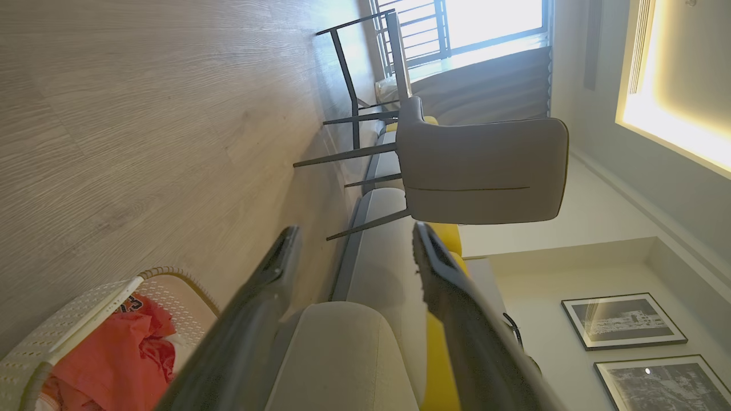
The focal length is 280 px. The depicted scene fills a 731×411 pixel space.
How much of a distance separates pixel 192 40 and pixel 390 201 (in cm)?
129.5

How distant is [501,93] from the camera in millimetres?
3418

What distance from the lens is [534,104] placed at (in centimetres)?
345.6

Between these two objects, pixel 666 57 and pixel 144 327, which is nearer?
pixel 144 327

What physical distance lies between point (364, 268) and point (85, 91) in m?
1.053

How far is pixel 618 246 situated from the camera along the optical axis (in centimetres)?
235.2

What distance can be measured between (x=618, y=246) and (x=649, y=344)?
79.1 centimetres

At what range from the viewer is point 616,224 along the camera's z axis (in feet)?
8.119

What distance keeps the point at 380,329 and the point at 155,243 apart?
1.748 feet

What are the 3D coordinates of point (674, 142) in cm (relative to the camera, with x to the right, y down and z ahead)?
(255.8, -43.6, 216.6)

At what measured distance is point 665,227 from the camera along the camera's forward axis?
7.533ft

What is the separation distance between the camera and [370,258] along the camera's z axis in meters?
1.286

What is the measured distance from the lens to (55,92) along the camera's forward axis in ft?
1.290

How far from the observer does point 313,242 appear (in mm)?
1156

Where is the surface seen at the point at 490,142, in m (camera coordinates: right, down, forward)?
(0.419, -0.176, 0.916)

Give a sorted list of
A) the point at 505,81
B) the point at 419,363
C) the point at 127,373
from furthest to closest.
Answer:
the point at 505,81 > the point at 419,363 > the point at 127,373

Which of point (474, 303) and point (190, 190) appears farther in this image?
point (190, 190)

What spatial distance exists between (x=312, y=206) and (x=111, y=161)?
779mm

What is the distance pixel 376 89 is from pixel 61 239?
3.243m

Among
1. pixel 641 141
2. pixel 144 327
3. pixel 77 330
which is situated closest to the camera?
pixel 77 330

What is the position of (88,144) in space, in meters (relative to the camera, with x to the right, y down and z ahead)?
(-0.442, -0.081, 0.429)

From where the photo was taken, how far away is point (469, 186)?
99.2 cm

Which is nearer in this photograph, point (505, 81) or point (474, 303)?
point (474, 303)
